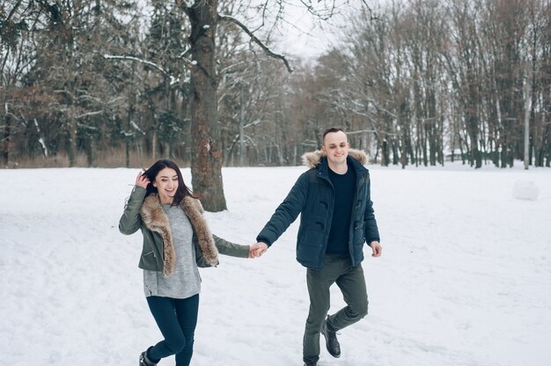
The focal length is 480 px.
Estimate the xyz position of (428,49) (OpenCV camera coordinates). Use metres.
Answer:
(12.38, -10.81, 39.25)

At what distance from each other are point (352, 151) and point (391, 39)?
38458mm

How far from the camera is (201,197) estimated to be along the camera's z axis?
12.3 meters

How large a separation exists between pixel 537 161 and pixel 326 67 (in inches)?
762

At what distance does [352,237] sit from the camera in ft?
13.2

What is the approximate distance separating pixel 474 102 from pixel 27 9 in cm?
3395

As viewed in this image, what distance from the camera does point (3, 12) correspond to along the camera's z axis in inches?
395

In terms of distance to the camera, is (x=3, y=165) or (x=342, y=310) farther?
(x=3, y=165)

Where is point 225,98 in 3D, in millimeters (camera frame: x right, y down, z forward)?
(-4592, -7761, 44688)

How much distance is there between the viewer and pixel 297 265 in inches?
324

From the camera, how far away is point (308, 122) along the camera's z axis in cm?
5688

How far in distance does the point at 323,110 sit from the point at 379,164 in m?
7.80

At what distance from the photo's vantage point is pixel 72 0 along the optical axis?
10.9 meters

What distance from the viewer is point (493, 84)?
120 ft

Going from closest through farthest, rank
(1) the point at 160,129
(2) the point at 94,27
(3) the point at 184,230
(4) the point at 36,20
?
(3) the point at 184,230, (4) the point at 36,20, (2) the point at 94,27, (1) the point at 160,129

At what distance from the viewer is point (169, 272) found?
11.6 feet

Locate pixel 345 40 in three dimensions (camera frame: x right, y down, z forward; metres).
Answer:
(6.13, -12.45, 42.41)

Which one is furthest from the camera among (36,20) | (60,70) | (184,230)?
(60,70)

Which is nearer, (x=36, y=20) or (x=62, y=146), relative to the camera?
(x=36, y=20)

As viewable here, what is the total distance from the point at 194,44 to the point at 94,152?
2910 centimetres

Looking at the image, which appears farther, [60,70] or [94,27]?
[60,70]

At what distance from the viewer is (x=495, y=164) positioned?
124 feet

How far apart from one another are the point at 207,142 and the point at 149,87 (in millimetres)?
25734
